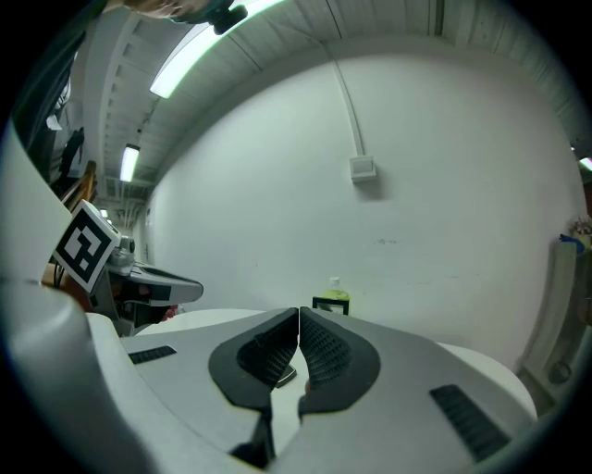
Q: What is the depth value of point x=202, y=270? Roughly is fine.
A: ~0.95 m.
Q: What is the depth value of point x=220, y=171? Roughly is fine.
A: ~0.87 m.
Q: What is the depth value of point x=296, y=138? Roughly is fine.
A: ~0.60 m.
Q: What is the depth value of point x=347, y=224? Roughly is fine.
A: ~0.51 m.
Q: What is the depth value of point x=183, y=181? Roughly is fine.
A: ~1.19 m.
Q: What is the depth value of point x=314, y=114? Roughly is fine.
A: ~0.56 m.
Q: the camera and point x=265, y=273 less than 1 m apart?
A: Yes.
